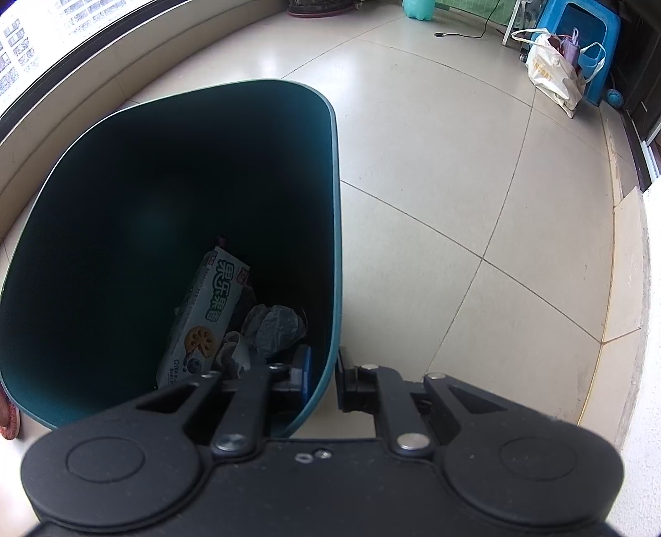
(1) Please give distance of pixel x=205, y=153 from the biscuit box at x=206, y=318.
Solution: About 6.4 inches.
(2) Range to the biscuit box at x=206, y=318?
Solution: Estimated at 11.4 inches.
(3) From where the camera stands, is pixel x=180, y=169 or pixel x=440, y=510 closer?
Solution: Pixel x=440, y=510, I think.
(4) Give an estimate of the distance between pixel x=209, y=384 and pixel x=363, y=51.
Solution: Straight line: 36.3 inches.
